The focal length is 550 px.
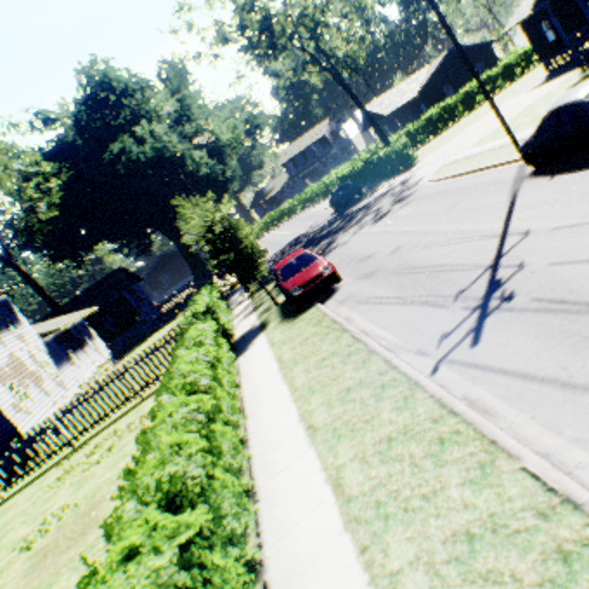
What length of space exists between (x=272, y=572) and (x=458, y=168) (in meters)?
21.8

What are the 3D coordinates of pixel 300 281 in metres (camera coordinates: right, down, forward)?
(0.35, -0.51, 19.58)

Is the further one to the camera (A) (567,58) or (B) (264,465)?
(A) (567,58)

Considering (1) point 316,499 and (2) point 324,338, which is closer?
(1) point 316,499

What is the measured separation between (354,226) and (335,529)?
2537 cm

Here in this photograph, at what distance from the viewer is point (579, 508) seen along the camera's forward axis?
4648 mm

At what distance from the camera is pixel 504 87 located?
175 ft

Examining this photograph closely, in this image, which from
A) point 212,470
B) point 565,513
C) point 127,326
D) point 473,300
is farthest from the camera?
point 127,326

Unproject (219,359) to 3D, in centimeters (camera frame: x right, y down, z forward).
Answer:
(-190, 171, 1595)

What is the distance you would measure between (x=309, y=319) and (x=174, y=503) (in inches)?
418

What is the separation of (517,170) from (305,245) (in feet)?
71.7

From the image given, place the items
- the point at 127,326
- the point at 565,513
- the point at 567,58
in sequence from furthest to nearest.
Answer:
the point at 127,326 > the point at 567,58 > the point at 565,513

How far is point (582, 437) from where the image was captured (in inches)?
215

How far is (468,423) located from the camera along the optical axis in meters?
6.91

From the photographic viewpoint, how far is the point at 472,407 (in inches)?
291

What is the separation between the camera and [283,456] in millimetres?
9981

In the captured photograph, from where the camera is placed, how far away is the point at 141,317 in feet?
169

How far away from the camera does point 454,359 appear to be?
894 cm

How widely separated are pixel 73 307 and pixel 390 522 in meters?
55.4

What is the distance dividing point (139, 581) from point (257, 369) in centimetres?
1088

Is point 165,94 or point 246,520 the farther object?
point 165,94

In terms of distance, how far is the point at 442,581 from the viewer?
5118mm

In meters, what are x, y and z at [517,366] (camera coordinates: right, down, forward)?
(3.15, 1.01, 7.46)
